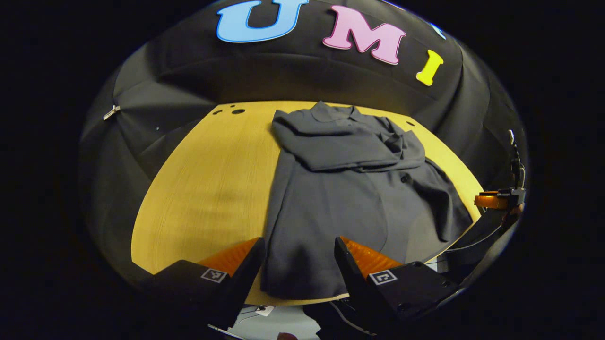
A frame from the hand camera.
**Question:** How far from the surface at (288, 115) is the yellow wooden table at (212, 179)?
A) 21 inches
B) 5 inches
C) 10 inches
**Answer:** C

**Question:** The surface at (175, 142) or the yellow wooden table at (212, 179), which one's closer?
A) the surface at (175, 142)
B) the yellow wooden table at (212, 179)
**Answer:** B

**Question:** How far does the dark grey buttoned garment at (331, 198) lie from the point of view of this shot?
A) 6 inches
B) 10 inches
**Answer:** B

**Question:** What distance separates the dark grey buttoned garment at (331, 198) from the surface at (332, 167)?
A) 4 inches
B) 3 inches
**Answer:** B

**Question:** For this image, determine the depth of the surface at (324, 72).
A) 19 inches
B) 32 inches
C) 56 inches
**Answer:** A

